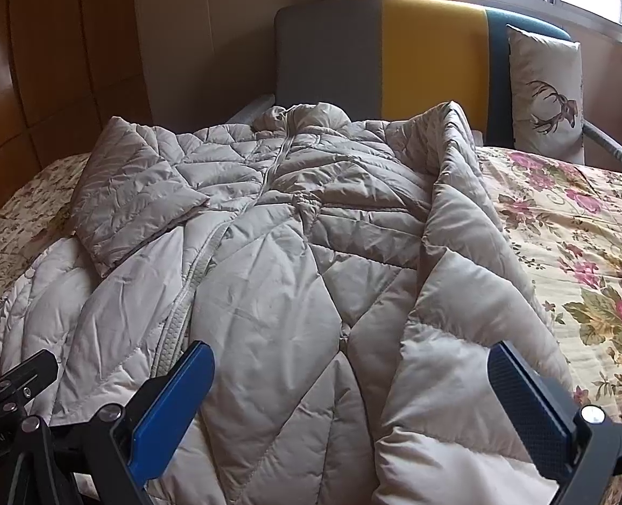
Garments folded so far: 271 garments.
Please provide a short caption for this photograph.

Quilted jacket laid on floral fabric

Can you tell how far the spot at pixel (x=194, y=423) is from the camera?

14.8 cm.

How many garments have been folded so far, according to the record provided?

271 garments

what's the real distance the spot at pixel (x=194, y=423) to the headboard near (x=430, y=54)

116.4 cm.

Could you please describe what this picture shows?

A pale quilted jacket is spread out over floral fabric in front of a gripper, with a multicoloured backrest and a cushion bearing a deer's head design in the background.

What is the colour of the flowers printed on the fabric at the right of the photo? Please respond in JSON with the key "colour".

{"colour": "pink"}

